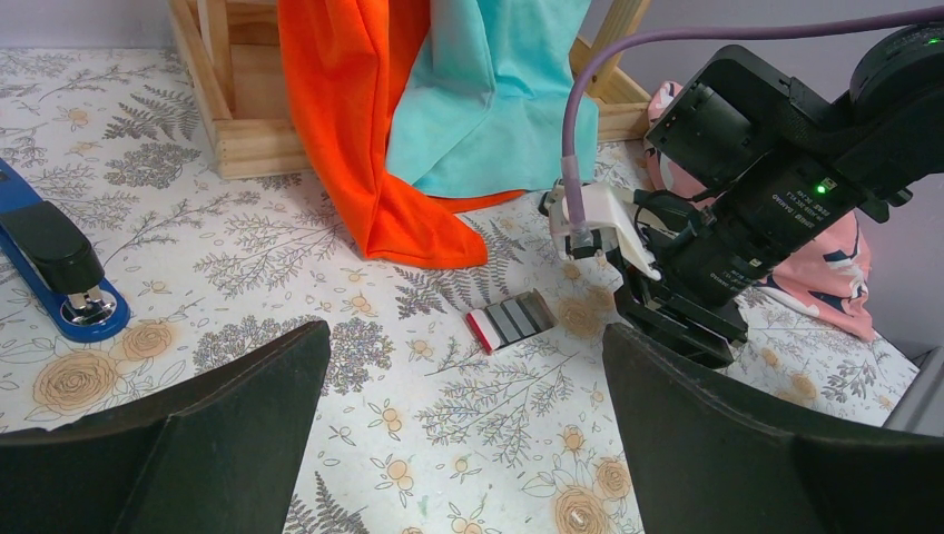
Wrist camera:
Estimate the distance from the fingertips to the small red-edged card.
252 millimetres
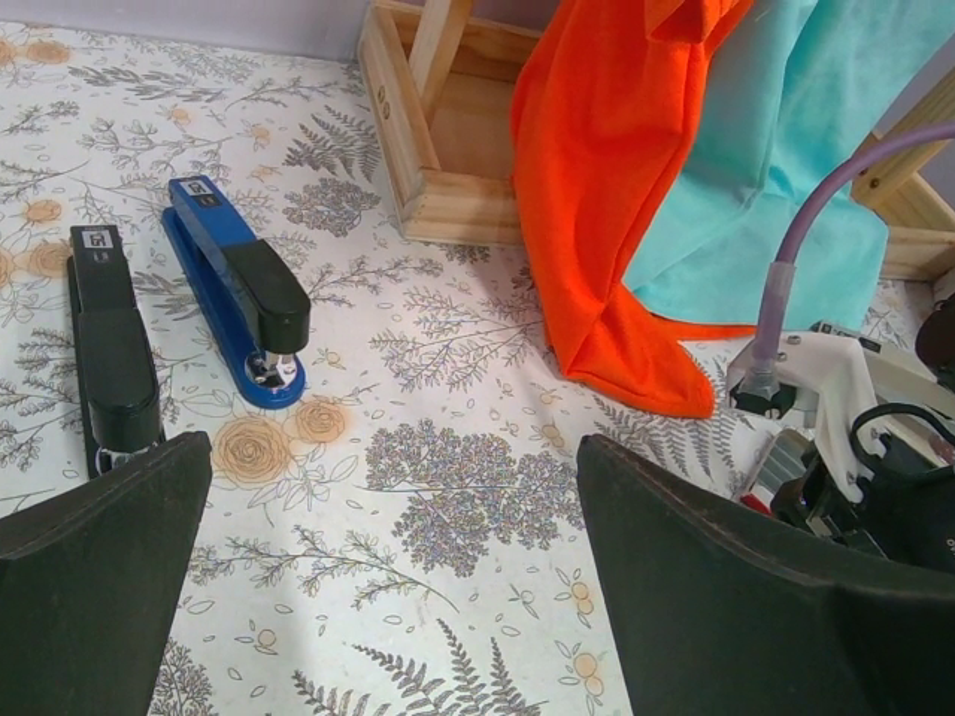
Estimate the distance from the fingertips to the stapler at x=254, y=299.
176 millimetres
